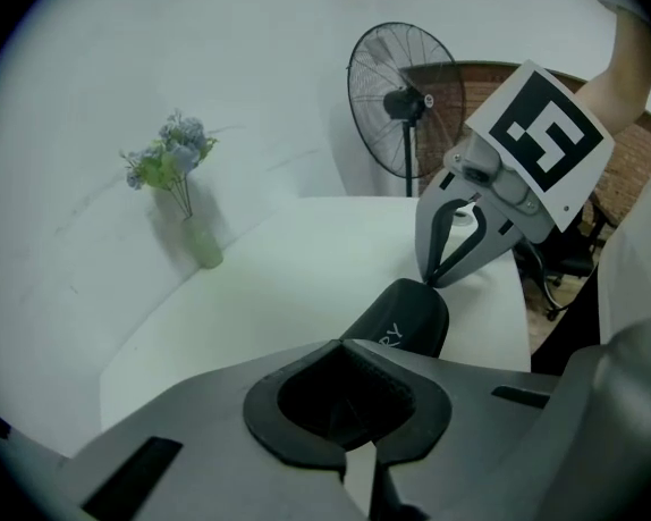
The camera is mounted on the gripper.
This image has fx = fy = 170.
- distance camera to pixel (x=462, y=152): 99 mm
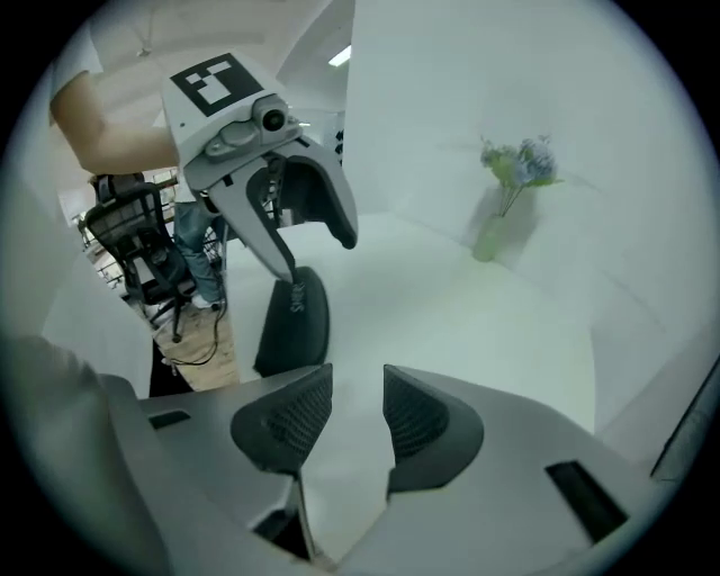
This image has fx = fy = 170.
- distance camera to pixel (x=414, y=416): 71 mm
